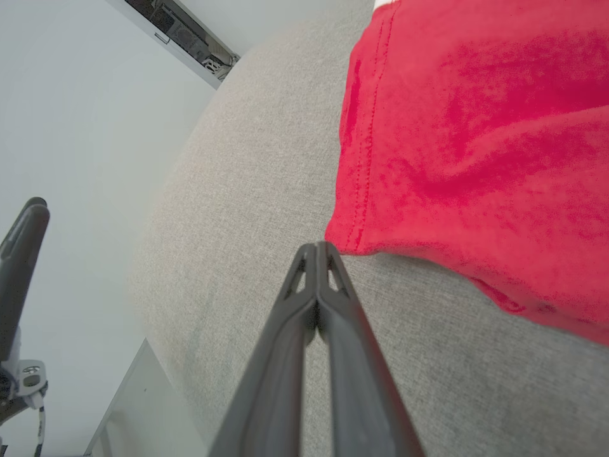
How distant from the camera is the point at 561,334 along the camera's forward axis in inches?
4.31

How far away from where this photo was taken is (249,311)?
0.228 metres

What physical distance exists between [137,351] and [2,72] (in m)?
0.792

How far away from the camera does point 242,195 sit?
0.971 ft

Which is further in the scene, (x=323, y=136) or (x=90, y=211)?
(x=90, y=211)

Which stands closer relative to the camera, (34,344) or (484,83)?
(484,83)

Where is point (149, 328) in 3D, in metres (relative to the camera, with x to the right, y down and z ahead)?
(-0.169, 0.109, 0.339)

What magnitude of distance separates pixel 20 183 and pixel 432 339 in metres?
0.935

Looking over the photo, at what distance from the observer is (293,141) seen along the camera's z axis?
0.905 feet

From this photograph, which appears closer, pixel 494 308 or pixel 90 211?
pixel 494 308

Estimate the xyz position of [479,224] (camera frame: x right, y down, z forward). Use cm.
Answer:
(6.1, -0.1, 10.9)

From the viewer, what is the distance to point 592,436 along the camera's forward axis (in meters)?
0.095

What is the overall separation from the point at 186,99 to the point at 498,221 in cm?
98.3

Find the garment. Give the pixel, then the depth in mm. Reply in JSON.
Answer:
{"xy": [534, 158], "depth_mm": 99}

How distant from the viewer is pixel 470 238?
0.357 ft

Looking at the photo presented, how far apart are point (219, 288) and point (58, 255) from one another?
2.479 feet

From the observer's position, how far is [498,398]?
0.115 m

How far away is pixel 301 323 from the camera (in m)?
0.076
